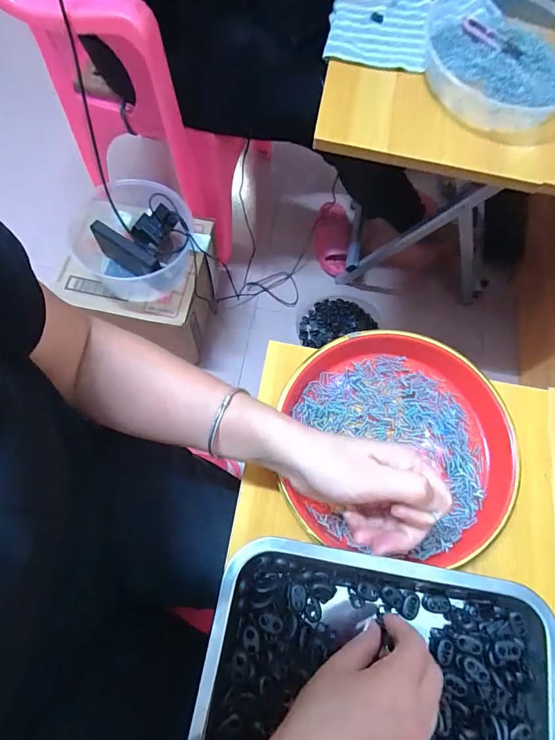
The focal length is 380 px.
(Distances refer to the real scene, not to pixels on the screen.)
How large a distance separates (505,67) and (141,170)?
28.89 inches

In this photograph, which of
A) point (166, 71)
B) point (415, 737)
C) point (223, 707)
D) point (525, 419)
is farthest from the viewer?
point (166, 71)

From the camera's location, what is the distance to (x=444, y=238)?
1112 mm

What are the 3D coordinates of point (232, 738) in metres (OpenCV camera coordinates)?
(-0.032, 0.266, 0.242)

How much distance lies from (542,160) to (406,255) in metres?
0.525

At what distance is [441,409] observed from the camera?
380 millimetres

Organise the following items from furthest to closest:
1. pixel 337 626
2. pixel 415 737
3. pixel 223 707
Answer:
pixel 337 626
pixel 223 707
pixel 415 737

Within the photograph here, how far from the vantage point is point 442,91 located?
63.4 centimetres

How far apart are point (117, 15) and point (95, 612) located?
2.727ft

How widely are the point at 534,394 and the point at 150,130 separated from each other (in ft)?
2.861

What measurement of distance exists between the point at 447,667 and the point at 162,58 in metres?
0.926

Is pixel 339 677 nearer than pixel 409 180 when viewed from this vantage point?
Yes

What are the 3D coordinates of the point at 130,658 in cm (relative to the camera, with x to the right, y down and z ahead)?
(-14.1, 27.9, 33.3)

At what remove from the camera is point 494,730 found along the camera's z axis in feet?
0.832

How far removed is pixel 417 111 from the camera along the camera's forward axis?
0.699 m

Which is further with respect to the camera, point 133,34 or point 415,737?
point 133,34

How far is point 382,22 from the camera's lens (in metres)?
0.743

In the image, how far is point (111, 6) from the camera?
0.654 meters

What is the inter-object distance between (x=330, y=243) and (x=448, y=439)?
94.2 centimetres

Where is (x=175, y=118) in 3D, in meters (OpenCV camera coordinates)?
(-0.198, -0.477, 0.806)

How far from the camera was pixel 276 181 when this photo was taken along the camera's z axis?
1.469 metres

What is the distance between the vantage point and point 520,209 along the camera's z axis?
1.181 meters
